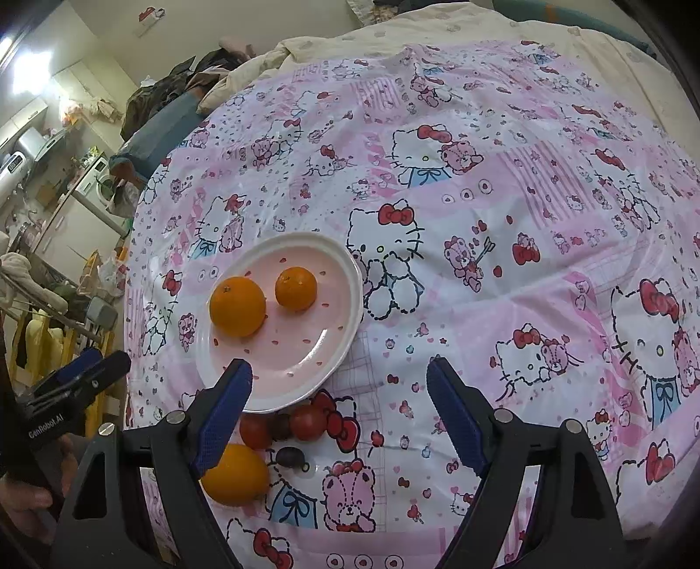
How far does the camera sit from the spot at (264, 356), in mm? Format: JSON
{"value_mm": 261}
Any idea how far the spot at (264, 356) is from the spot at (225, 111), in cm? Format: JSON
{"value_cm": 63.2}
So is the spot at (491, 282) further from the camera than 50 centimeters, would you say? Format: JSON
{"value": false}
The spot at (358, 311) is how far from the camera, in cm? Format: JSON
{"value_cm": 22.0}
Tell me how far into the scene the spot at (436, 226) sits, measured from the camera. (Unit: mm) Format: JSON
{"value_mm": 244}
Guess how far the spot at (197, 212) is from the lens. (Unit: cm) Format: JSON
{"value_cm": 41.8}
